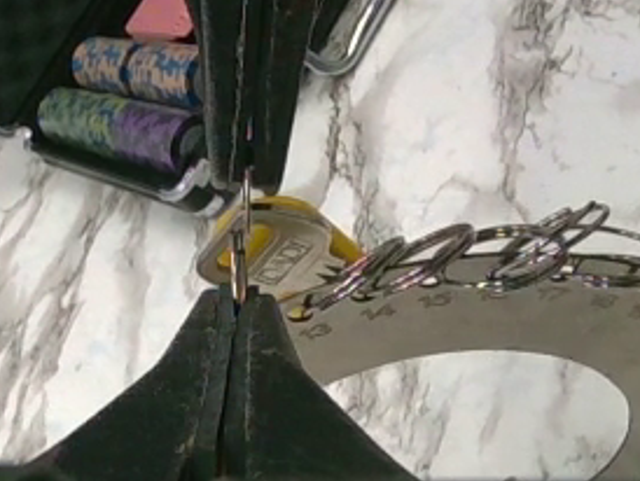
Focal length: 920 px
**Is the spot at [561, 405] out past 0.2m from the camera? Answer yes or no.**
Yes

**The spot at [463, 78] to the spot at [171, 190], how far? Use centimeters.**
16.7cm

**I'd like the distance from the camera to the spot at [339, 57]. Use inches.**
20.5in

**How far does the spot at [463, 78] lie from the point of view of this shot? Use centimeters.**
45.7cm

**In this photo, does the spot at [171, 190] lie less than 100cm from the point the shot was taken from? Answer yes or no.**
Yes

